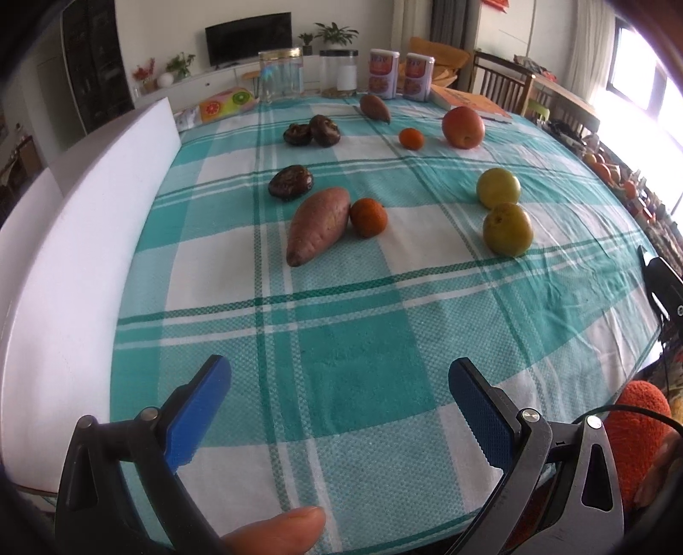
What is the distance between the camera and the mandarin at (368, 217)? Measure in millimetres. Tell me briefly.
Answer:
Maybe 200 millimeters.
Need depth of the desk at (350, 367) from the camera. Measure in millimetres. Tell me briefly.
Answer:
154 millimeters, roughly.
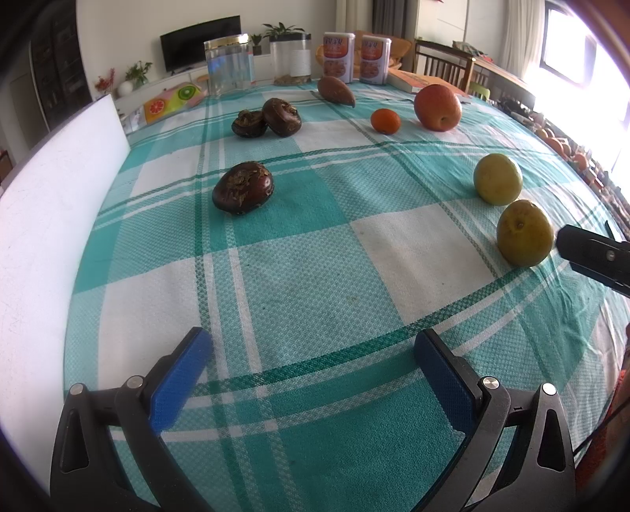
What is the distance between the camera and the single dark fruit at (243, 187)? Measure in millimetres. Tell me briefly.
Answer:
Maybe 149 millimeters.
Need depth of the point at (375, 274) from the camera. Measure in millimetres. Tell me briefly.
Answer:
133 millimeters, roughly.
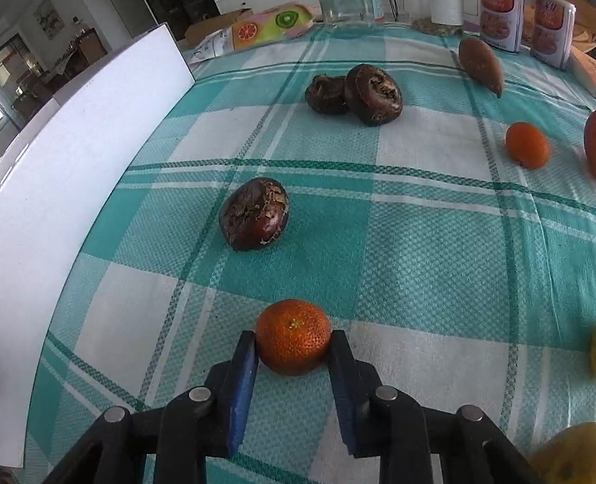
What is the distance between the camera and the point at (374, 210)? Measure in millimetres. Tell me briefly.
Answer:
Maybe 155 millimeters.
Need depth of the small orange tangerine at (293, 342) from the camera. Measure in millimetres. Tell me briefly.
Answer:
104 millimeters, roughly.
